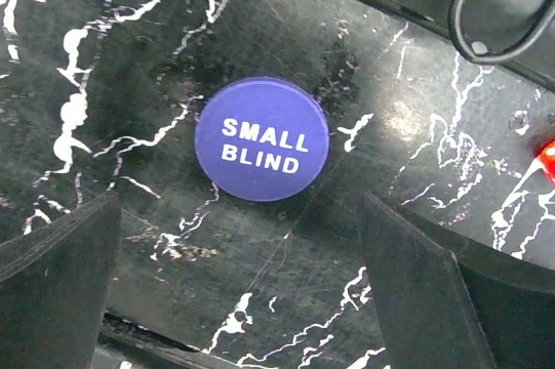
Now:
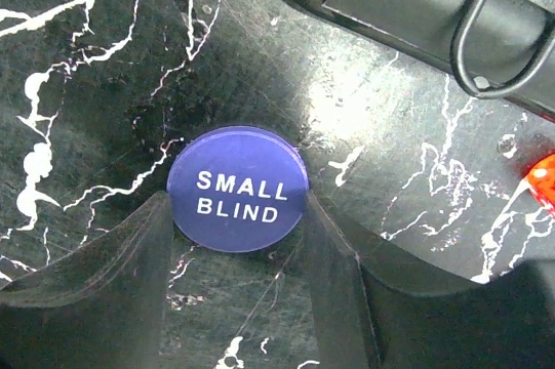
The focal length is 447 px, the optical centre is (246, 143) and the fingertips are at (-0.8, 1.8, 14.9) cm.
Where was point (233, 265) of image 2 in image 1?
[245, 222]
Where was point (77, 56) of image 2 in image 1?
[110, 15]
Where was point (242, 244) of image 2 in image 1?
[264, 193]
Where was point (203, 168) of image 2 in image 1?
[229, 115]
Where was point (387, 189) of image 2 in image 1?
[395, 158]
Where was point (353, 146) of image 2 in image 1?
[362, 113]
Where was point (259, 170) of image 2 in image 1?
[281, 120]
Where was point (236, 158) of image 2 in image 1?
[260, 106]
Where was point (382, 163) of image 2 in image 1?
[390, 132]
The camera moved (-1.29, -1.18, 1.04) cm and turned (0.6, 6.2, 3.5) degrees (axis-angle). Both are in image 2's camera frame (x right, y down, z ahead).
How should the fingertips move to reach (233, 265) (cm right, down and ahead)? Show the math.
In image 1: (245, 222)
Lens distortion: small
Without the rotation = (245, 222) rotated by (-0.6, -6.2, -3.5) degrees = (201, 229)
Shift in y = 229 − 265 = -36 px
Pixels from centre = 229 − 143 = 86 px
Depth = (focal length × move down − pixels from centre × move ahead) / shift = (447 × (-1.18) − 86 × 1.04) / (-36) = (-527.46 − 89.44) / (-36) = -616.9 / (-36) = 17.1 cm
Right of the camera = (x − centre x) × depth / focal length = (233 − 246) × 17.1 / 447 = -0.5 cm
Down from the camera = (y − centre y) × depth / focal length = (265 − 143) × 17.1 / 447 = 4.7 cm
From the fingertips = (right, down, depth) − fingertips = (-0.5, 4.7, 17.1) − (-0.8, 1.8, 14.9) = (0.3, 2.9, 2.2) cm
Would closing now pinch that exact spot? no
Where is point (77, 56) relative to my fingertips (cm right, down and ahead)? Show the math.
In image 1: (110, 15)
Lens distortion: small
Without the rotation = (110, 15) rotated by (-0.6, -6.2, -3.5) degrees = (48, 25)
Shift in y = 25 − 56 = -31 px
Pixels from centre = 25 − 143 = -118 px
Depth = (focal length × move down − pixels from centre × move ahead) / shift = (447 × (-1.18) − (-118) × 1.04) / (-31) = (-527.46 − (-122.72)) / (-31) = -404.74 / (-31) = 13.1 cm
Right of the camera = (x − centre x) × depth / focal length = (77 − 246) × 13.1 / 447 = -5.0 cm
Down from the camera = (y − centre y) × depth / focal length = (56 − 143) × 13.1 / 447 = -2.5 cm
From the fingertips = (right, down, depth) − fingertips = (-5.0, -2.5, 13.1) − (-0.8, 1.8, 14.9) = (-4.2, -4.3, -1.8) cm
Would closing now pinch that exact spot? no
